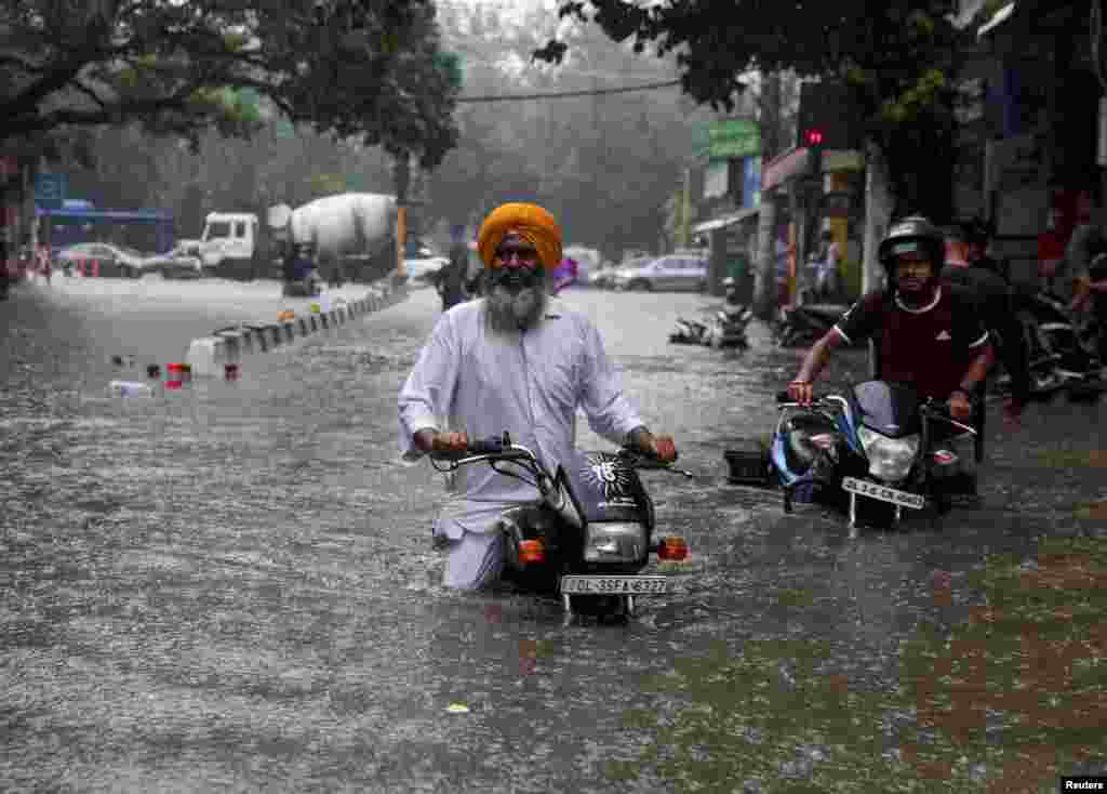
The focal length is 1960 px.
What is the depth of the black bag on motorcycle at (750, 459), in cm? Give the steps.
Opposite edges: (724, 460), (769, 460)
True span: about 24.8 cm
Span in pixels = 769 - 724 = 45 px
Distance = focal length * true span / span in pixels = 1960 * 24.8 / 45 = 1080.2 cm
